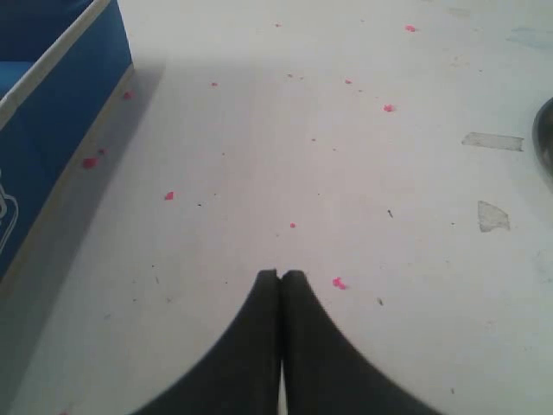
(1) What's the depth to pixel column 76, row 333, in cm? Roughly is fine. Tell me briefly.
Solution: The distance between the lens and pixel column 76, row 333 is 24cm.
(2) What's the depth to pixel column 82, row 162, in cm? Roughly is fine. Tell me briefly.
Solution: The distance between the lens and pixel column 82, row 162 is 35cm.
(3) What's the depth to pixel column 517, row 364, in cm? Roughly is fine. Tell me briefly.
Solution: The distance between the lens and pixel column 517, row 364 is 24cm.
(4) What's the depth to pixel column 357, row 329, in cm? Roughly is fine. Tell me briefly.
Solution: The distance between the lens and pixel column 357, row 329 is 25cm.
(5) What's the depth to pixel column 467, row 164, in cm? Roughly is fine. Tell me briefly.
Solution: The distance between the lens and pixel column 467, row 164 is 35cm.
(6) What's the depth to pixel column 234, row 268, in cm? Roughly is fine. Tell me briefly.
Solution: The distance between the lens and pixel column 234, row 268 is 28cm.
